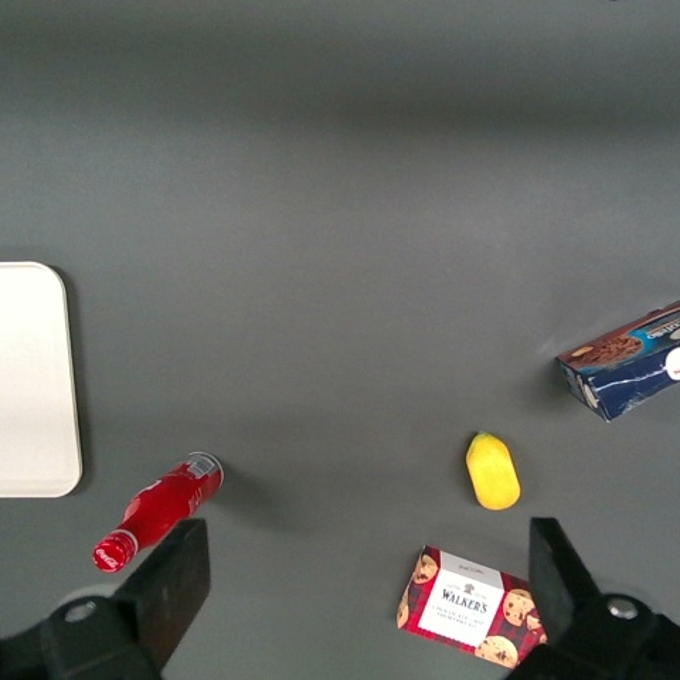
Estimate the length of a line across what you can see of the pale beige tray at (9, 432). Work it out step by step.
Real size ~ 27.1 cm
Edge pixels: (9, 262), (9, 496)
Apparent size = 496 - 262 = 234 px
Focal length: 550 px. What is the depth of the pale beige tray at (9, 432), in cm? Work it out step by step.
Depth = focal length * real size / apparent size = 550 * 27.1 / 234 = 63.7 cm
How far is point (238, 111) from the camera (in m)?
0.571
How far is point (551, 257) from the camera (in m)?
0.581
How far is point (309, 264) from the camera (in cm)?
58.8
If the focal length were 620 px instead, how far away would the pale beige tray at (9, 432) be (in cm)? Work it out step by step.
Depth = focal length * real size / apparent size = 620 * 27.1 / 234 = 71.8 cm
